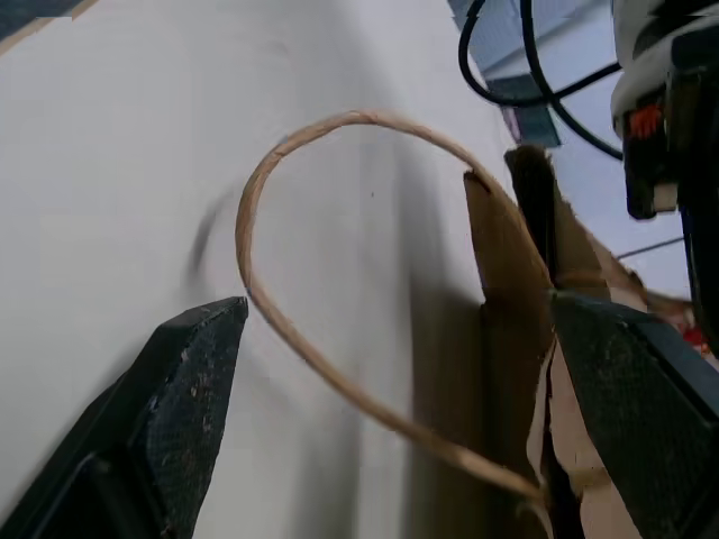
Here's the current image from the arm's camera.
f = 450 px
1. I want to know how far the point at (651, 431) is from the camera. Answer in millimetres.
69 millimetres
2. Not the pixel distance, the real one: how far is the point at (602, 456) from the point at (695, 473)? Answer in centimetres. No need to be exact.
2 centimetres
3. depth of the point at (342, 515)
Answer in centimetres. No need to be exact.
12 centimetres
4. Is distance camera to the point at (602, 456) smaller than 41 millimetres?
No
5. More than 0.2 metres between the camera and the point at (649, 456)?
No
